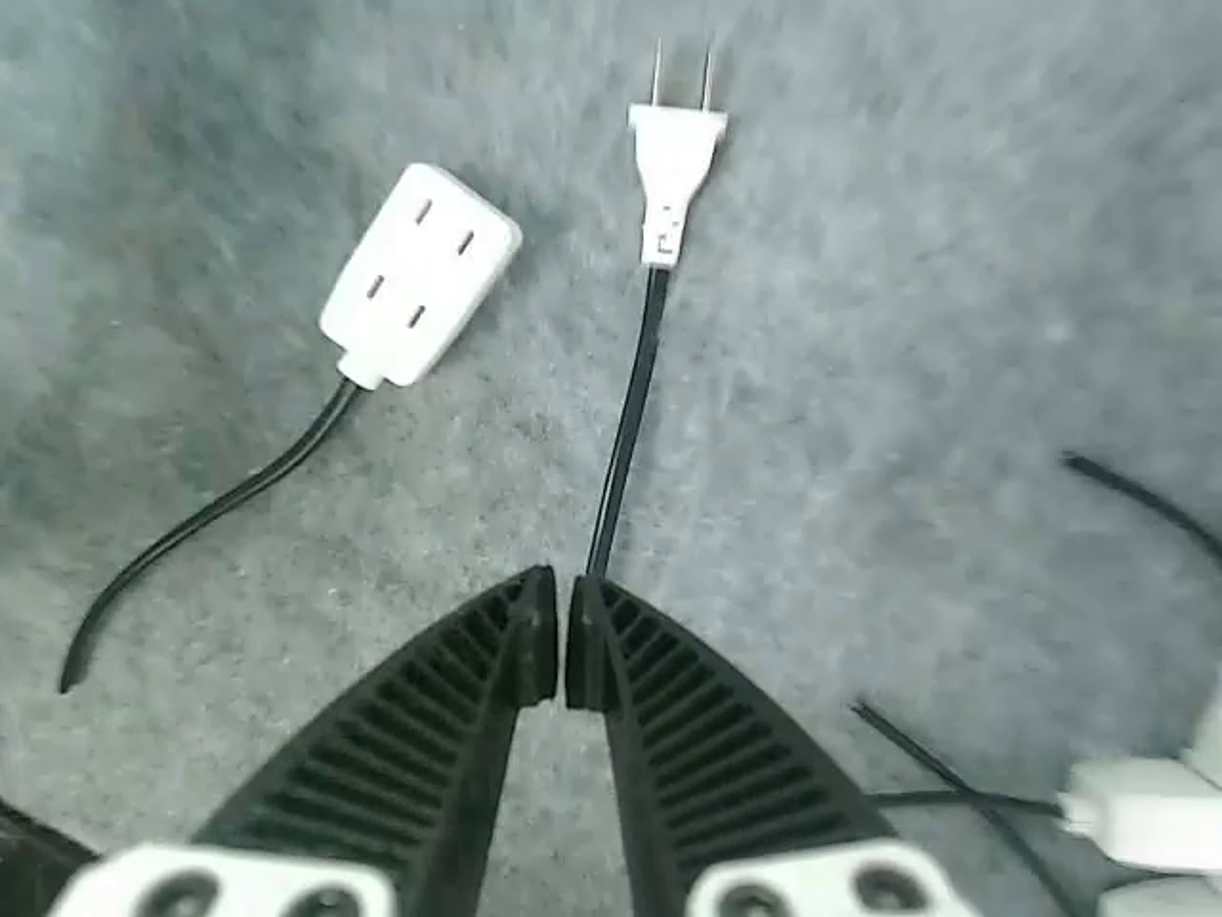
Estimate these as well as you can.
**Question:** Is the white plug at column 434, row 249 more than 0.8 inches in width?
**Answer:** yes

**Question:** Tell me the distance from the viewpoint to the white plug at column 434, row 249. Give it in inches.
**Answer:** 8.2 inches

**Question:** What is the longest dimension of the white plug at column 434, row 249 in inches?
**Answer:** 2.2 inches

